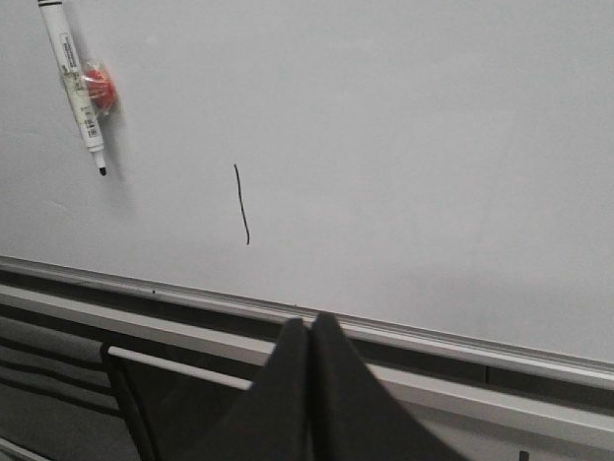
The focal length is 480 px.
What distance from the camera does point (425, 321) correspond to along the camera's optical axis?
35.6 centimetres

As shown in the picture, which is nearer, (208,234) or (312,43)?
(312,43)

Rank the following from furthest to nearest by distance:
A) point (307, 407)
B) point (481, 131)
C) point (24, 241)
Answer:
point (24, 241) → point (481, 131) → point (307, 407)

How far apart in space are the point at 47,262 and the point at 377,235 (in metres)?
0.390

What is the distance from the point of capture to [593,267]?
287 mm

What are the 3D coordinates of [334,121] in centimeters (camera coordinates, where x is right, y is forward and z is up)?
(1.8, 31.4, 7.1)

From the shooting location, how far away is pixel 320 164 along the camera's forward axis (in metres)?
0.333

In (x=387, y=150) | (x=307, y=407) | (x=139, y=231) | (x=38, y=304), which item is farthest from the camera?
(x=38, y=304)

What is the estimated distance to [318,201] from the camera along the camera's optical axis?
347 mm

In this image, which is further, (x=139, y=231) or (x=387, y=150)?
(x=139, y=231)

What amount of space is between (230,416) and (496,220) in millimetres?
261

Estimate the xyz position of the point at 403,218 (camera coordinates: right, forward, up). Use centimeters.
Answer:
(6.5, 32.5, 0.8)

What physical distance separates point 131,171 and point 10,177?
16.8cm

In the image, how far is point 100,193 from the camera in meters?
0.445

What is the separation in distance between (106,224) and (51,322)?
9.15 inches

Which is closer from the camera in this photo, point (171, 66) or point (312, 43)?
point (312, 43)

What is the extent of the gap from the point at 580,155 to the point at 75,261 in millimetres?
471

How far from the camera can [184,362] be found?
52.9 centimetres

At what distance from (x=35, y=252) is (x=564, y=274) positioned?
0.515m

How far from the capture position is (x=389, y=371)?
1.321 feet

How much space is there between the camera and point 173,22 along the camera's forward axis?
33.0cm

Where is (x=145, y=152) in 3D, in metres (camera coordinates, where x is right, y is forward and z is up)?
(-0.132, 0.397, 0.064)

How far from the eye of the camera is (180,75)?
348 millimetres
